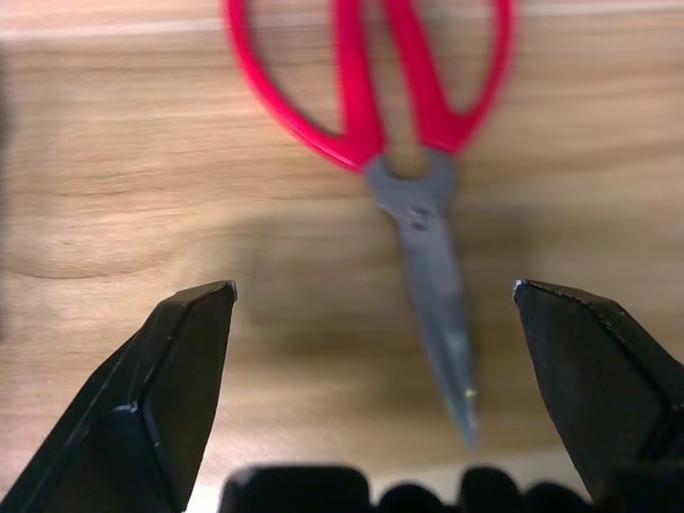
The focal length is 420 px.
| point (447, 319) depth value | 4.7 inches |
| point (386, 242) depth value | 5.0 inches |
| camera depth of point (377, 61) | 5.4 inches |
| point (255, 335) distance to camera | 4.8 inches |
| true distance point (543, 35) to point (255, 335) | 5.4 inches |
| point (306, 150) camera range | 5.2 inches |
| depth of point (440, 62) | 5.4 inches |
| camera-to-point (543, 35) distance | 5.5 inches |
